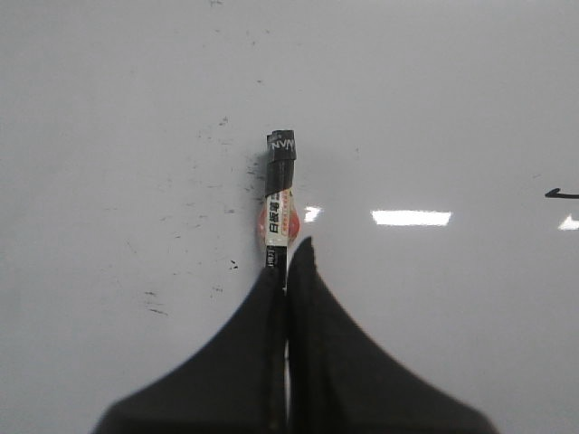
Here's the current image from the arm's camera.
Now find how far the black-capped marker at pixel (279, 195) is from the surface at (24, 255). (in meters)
0.194 m
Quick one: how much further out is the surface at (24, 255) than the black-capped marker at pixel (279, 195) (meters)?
0.043 m
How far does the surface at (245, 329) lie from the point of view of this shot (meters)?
0.090 m
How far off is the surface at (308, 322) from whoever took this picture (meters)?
0.093 m
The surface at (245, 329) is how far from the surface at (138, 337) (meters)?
0.260 m
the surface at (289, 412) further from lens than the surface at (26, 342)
no
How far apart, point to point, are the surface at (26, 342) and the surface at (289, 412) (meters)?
0.303 m
